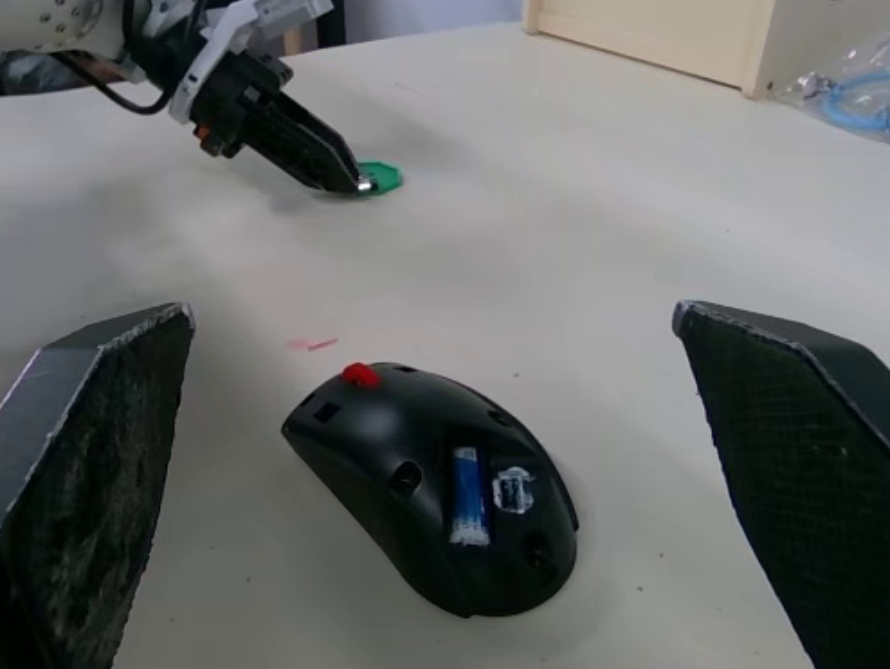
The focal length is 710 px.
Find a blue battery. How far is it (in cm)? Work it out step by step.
Pixel: (471, 525)
Edges: (470, 448), (470, 545)
Size in the image = 545 - 448 = 97 px
True size ≈ 2.9 cm
Distance = focal length · true size / size in the image = 710 · 2.9 / 97 = 21.2 cm
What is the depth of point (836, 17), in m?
0.598
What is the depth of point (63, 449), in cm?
6.4
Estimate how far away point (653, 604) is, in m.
0.199
